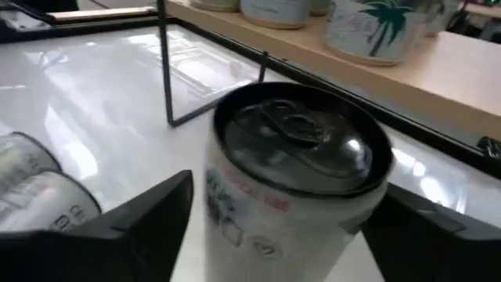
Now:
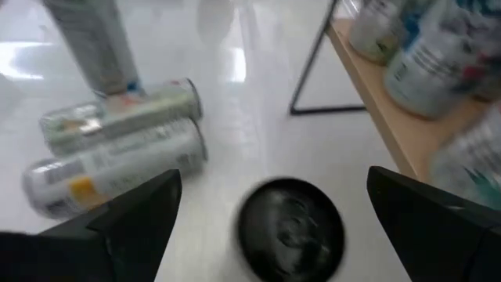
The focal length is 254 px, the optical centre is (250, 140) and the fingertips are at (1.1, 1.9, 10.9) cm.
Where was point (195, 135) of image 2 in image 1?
[68, 185]
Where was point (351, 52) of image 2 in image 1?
[201, 10]
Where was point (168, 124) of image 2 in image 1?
[20, 188]
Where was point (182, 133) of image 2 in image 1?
[43, 189]
